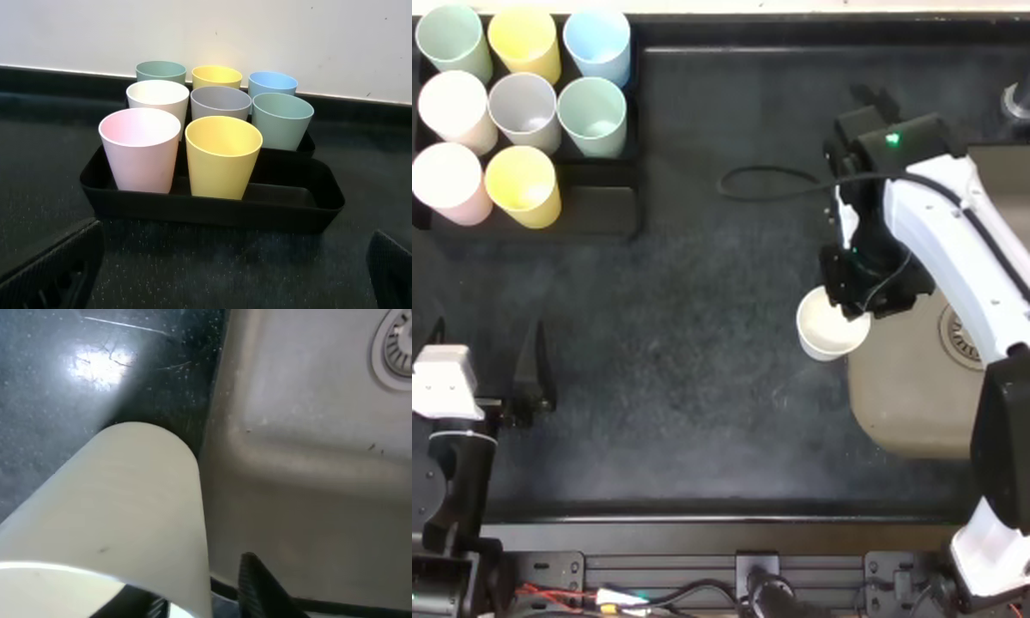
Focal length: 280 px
Operator: What's the distance to the point at (25, 27) from the camera position? Measure in m. Just the number.
Robot: 0.460
Operator: Looking at this photo, what's the depth of the point at (403, 52)? Measure in m. Just the number.
Robot: 0.437
Operator: 0.4 m — is the tray at (296, 210) closer than that to the camera? Write 1 for yes and 0 for no.
Robot: 1
Operator: How do the point at (4, 59) and the point at (115, 162) compare, which is closer to the camera?
Robot: point at (115, 162)
Operator: What's the camera's distance to the point at (72, 217)? Measure in m. Just the number.
Robot: 0.288
Operator: Who's closer to the camera, the point at (46, 143) or the point at (104, 33)?
Robot: point at (46, 143)
